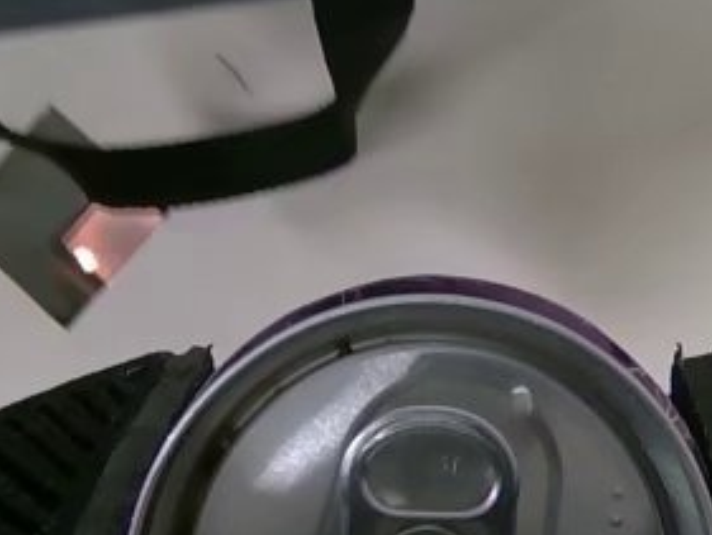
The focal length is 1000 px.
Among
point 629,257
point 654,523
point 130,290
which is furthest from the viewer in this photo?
point 130,290

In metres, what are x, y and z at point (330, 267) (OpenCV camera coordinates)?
(-0.008, 0.000, 0.374)

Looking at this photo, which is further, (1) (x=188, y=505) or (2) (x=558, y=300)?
(2) (x=558, y=300)

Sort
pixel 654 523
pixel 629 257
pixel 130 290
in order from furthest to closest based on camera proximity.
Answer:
pixel 130 290 > pixel 629 257 > pixel 654 523

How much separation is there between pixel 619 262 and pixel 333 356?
10.57 inches

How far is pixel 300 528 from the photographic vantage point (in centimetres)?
9.4

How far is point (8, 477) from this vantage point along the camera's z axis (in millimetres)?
97

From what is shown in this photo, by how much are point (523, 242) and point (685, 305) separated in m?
0.06

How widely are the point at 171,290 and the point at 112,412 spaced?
11.20 inches

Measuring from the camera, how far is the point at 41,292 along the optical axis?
0.40m

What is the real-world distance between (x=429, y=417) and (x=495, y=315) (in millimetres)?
11

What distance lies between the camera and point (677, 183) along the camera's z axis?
34.7 cm

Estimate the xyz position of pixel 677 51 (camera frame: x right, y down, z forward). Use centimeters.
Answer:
(11.8, -8.0, 35.8)

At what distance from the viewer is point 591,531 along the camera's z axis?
0.09m

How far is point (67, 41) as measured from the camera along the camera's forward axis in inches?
16.58

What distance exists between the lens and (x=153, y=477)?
3.68 inches

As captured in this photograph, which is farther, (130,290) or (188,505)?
(130,290)

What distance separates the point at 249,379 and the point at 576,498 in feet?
0.11

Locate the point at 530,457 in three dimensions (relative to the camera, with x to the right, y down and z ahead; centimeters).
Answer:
(1.6, 1.8, 9.2)

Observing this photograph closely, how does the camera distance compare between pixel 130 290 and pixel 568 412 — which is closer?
pixel 568 412

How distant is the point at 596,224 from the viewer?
13.86 inches

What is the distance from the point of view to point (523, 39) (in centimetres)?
37.4

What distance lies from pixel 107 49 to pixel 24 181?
0.201 ft
